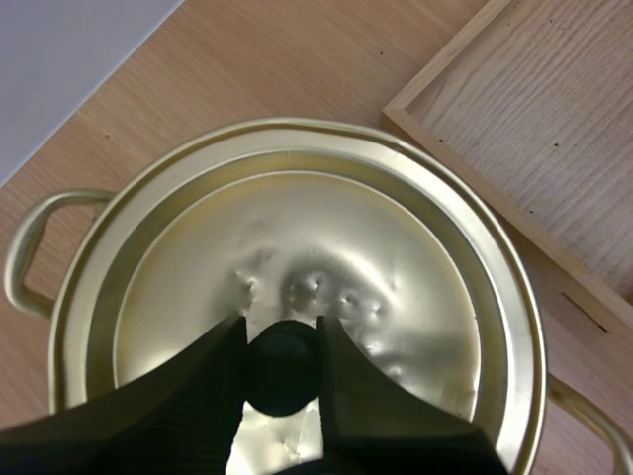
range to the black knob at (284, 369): 11 centimeters
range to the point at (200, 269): 14 centimeters
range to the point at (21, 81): 24 centimeters
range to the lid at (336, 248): 14 centimeters
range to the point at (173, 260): 14 centimeters
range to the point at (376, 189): 14 centimeters
